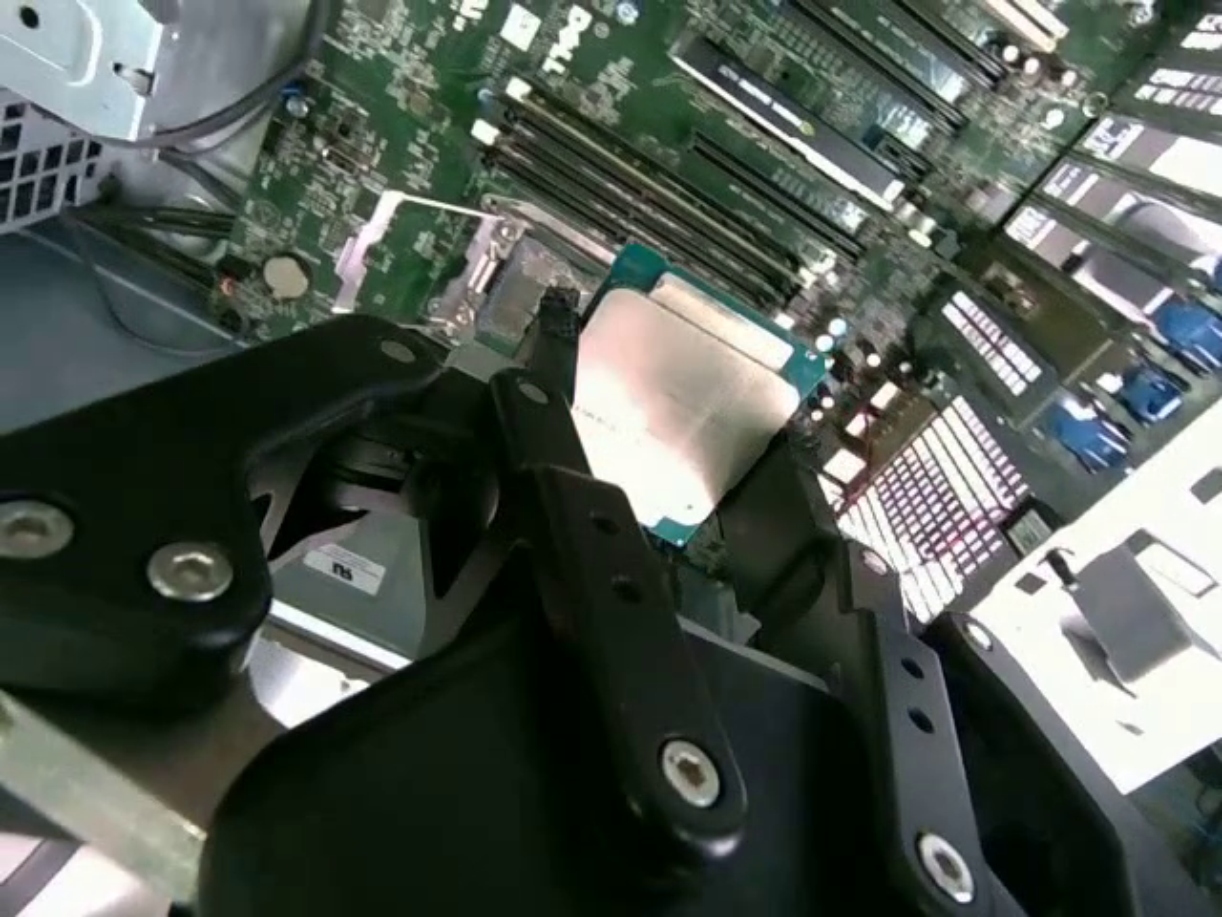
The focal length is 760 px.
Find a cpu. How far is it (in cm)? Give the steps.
Position in the image: (680, 404)
Edges: (585, 322), (756, 460)
Size in pixels = √((756 - 585)² + (460 - 322)²) = 220 px
True size ≈ 4.3 cm
Depth = focal length × true size / size in pixels = 760 × 4.3 / 220 = 14.9 cm
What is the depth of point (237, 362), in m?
0.09
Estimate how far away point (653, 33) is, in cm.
29.3
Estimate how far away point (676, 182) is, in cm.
32.0
